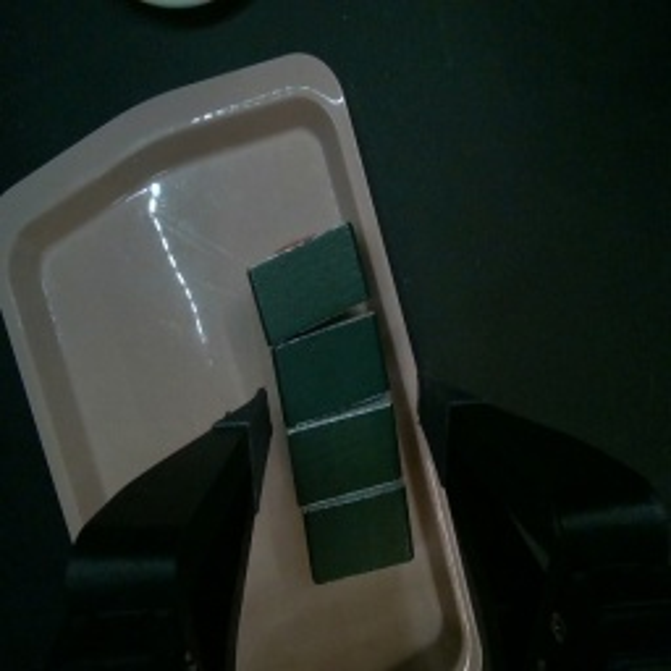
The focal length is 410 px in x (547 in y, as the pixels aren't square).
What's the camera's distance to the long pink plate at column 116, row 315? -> 0.171 metres
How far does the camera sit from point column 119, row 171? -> 0.164 metres
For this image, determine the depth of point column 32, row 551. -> 0.179 metres
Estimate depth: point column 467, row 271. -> 0.171 metres
